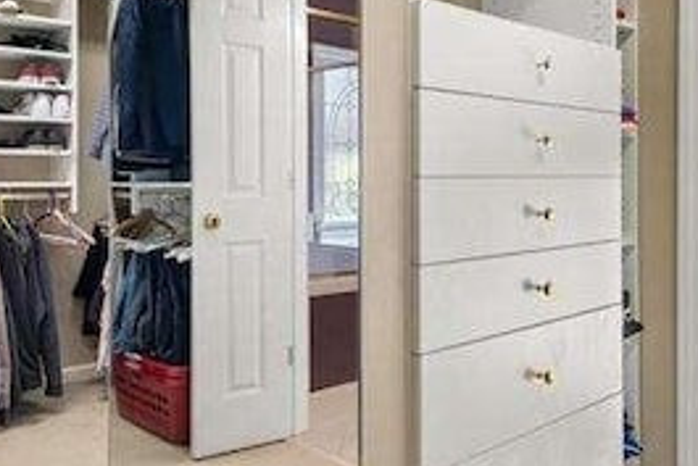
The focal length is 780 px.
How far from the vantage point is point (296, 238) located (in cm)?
152

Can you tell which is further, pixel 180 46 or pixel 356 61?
pixel 180 46

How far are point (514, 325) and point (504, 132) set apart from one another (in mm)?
401

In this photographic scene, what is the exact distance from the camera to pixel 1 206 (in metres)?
3.79

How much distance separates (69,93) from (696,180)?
116 inches

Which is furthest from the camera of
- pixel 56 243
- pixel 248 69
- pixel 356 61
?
pixel 56 243

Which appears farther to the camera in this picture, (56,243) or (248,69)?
(56,243)

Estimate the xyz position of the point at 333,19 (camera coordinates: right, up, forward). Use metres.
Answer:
(-0.03, 0.38, 1.41)

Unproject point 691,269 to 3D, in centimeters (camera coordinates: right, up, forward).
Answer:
(99, -11, 228)

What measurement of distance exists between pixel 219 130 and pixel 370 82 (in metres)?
0.45

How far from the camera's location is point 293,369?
5.03 ft

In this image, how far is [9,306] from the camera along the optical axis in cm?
344

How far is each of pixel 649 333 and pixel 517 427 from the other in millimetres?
940

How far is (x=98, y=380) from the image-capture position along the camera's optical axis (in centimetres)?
400

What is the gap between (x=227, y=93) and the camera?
166cm

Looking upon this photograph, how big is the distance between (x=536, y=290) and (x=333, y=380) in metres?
0.53

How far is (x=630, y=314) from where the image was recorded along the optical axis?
7.78 ft

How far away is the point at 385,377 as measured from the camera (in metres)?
1.39

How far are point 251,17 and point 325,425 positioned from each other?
0.82 m

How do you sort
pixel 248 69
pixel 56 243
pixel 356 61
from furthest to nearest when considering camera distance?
pixel 56 243
pixel 248 69
pixel 356 61

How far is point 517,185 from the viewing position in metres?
1.65

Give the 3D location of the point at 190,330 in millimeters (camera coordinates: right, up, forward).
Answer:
(-357, -220, 1767)
